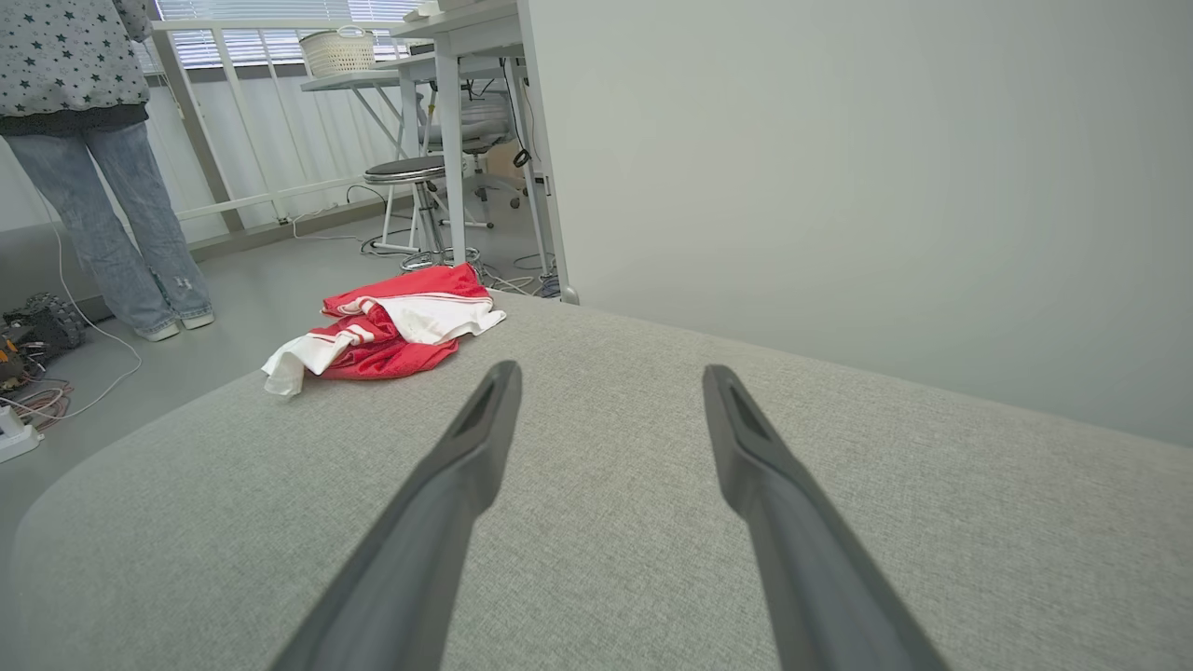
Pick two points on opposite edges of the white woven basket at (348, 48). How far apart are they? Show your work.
Real span ~ 29.3 cm
Edge pixels: (304, 56), (373, 44)
Span in pixels = sqrt((373 - 304)**2 + (56 - 44)**2) = 70 px
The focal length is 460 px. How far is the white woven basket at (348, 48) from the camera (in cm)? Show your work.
Distance from the camera = focal length * real span / span in pixels = 460 * 29.3 / 70 = 192.5 cm
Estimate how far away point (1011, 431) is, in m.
0.29
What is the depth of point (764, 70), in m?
0.52
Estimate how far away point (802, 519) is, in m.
0.07
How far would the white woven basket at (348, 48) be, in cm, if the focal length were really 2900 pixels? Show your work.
Distance from the camera = focal length * real span / span in pixels = 2900 * 29.3 / 70 = 1213.9 cm
